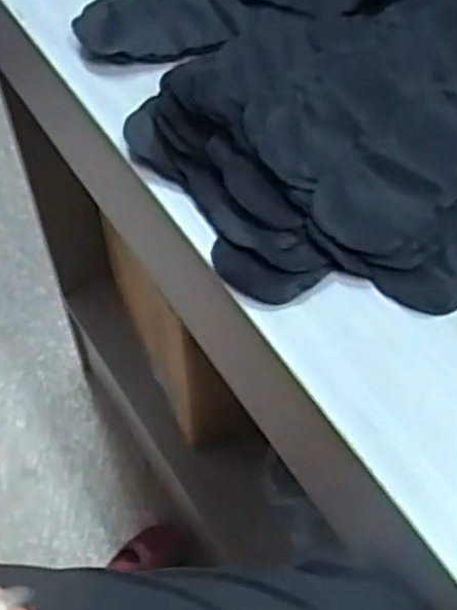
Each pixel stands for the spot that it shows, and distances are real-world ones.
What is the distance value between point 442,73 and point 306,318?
7.36 inches

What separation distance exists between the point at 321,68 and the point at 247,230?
0.406 ft

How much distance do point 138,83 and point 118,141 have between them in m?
0.054

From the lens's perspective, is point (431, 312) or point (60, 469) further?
point (60, 469)

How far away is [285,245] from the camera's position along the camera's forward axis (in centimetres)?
44.6

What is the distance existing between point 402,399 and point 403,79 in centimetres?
20.6

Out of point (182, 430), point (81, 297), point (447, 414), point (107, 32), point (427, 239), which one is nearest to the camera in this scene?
point (447, 414)

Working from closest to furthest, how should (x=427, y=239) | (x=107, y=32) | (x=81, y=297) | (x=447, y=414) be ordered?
(x=447, y=414), (x=427, y=239), (x=107, y=32), (x=81, y=297)

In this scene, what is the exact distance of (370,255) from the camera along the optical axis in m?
0.439

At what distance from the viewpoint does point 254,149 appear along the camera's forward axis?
462mm

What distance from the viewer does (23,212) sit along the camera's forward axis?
1360mm

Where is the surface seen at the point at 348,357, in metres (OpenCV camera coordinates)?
(0.066, 0.027, 0.417)

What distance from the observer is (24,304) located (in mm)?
1284

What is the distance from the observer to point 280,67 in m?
0.478

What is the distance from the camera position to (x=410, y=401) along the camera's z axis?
402 millimetres

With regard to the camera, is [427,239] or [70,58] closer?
[427,239]

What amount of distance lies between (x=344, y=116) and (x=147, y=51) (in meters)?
0.163

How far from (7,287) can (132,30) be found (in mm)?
827

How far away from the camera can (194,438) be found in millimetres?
952

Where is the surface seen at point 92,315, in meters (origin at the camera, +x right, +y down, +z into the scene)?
(-0.186, 0.012, 1.053)

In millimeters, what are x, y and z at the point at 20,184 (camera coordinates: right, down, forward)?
(-376, -220, 1372)

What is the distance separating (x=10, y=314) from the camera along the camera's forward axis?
1.270 meters

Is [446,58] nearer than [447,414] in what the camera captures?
No
